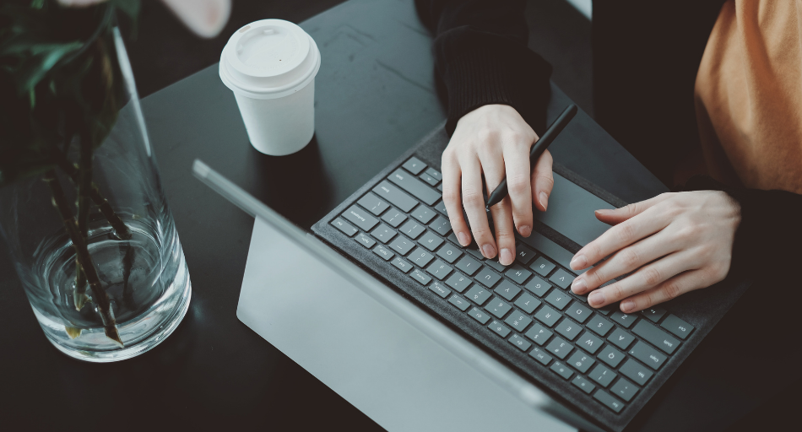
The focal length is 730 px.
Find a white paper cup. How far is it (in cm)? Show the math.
Location: (273, 83)
Opposite edges: (263, 19), (285, 153)
Apparent size = √((285 − 263)² + (153 − 19)²) = 136 px
Real size ≈ 10.5 cm
Depth = focal length × real size / apparent size = 730 × 10.5 / 136 = 56.4 cm
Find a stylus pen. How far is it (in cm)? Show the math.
Location: (536, 150)
Opposite edges: (487, 208), (576, 105)
Apparent size = √((576 − 487)² + (208 − 105)²) = 136 px
Real size ≈ 11.4 cm
Depth = focal length × real size / apparent size = 730 × 11.4 / 136 = 61.2 cm
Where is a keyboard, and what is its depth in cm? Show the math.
Location: (511, 293)
Opposite edges: (354, 199), (663, 381)
Apparent size = √((663 − 354)² + (381 − 199)²) = 359 px
Real size ≈ 26.2 cm
Depth = focal length × real size / apparent size = 730 × 26.2 / 359 = 53.3 cm
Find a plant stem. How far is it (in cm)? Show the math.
Location: (83, 257)
Opposite edges: (49, 171), (120, 343)
Apparent size = √((120 − 49)² + (343 − 171)²) = 186 px
Real size ≈ 11.0 cm
Depth = focal length × real size / apparent size = 730 × 11.0 / 186 = 43.2 cm
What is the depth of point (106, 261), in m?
0.50
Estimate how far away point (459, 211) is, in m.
0.58
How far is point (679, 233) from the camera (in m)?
0.57
